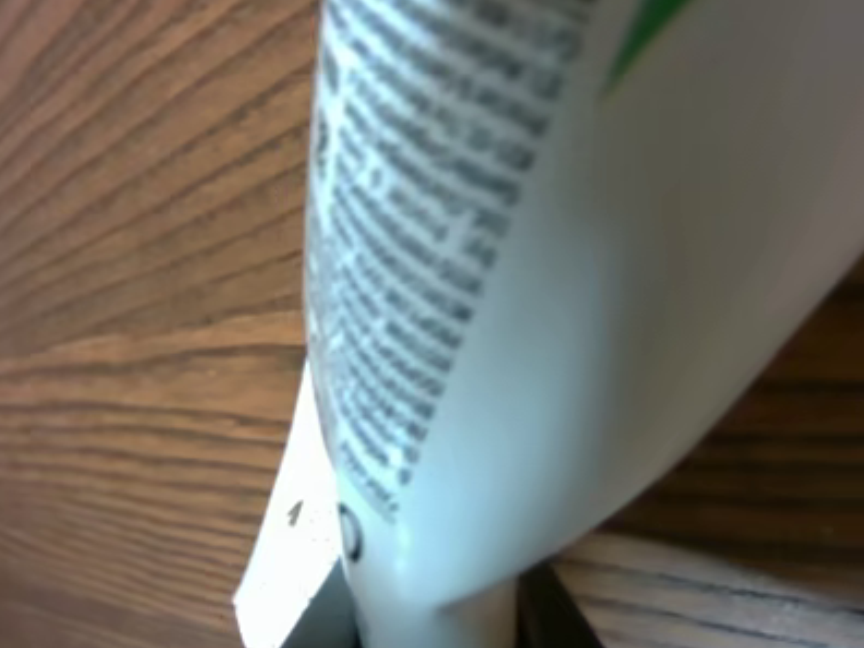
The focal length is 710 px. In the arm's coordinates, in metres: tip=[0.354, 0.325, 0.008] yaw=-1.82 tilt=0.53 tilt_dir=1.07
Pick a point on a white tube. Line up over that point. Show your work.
White tube: at (640, 116)
Going straight down, the gripper lands at: (508, 510)
Gap right in the image ≈ 0.027 m
Gap up in the image ≈ 0.061 m
Image right, in the arm's axes = (cos(yaw), sin(yaw)) = (cos(-1.82), sin(-1.82)) = (-0.247, -0.969)
Image up, in the arm's axes = (-sin(yaw), cos(yaw)) = (0.969, -0.247)
Move = gap right * image right + gap up * image up = 0.027 * (-0.247, -0.969) + 0.061 * (0.969, -0.247) = (0.052, -0.041) m
Target = tip + move = (0.354, 0.325) + (0.052, -0.041) = (0.406, 0.284) m
Distance to move = sqrt(0.052^2 + (-0.041)^2) = 0.066 m
Already lined up (within 0.02 m)? 0.066 >= 0.02, so no
